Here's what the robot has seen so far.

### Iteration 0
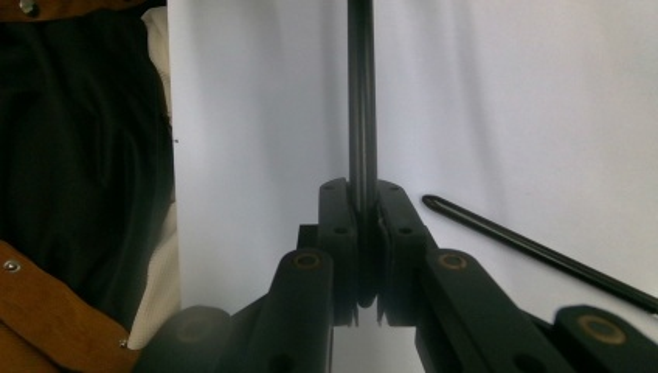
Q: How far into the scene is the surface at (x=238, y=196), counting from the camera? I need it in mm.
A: 180 millimetres.
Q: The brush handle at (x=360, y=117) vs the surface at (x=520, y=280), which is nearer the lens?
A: The brush handle at (x=360, y=117).
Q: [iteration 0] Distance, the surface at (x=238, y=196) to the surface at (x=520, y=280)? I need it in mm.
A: 143 millimetres.
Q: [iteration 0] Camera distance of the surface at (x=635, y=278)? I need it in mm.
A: 144 millimetres.

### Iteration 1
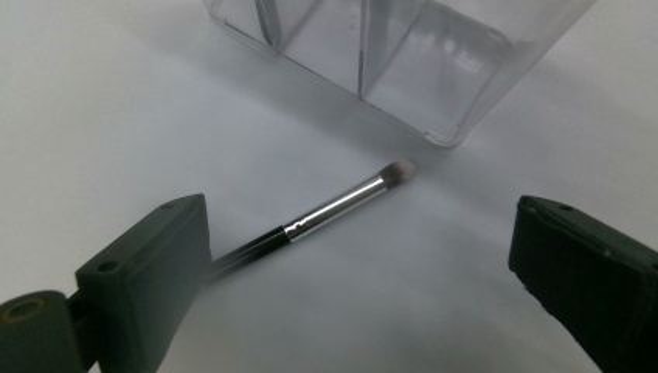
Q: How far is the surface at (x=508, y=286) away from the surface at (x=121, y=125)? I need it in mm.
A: 167 millimetres.
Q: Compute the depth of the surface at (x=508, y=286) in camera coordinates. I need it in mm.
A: 119 millimetres.
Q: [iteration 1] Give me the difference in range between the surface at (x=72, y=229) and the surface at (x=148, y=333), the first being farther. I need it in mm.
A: 72 millimetres.
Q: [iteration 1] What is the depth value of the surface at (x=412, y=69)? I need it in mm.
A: 138 millimetres.
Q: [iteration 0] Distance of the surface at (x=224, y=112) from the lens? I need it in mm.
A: 185 millimetres.
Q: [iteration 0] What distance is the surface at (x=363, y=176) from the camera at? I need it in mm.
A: 95 millimetres.
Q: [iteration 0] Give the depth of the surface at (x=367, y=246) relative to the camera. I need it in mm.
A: 92 millimetres.
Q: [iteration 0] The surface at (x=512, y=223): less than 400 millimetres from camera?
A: Yes.
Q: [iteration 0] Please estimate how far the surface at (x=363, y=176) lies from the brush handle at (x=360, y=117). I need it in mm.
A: 16 millimetres.
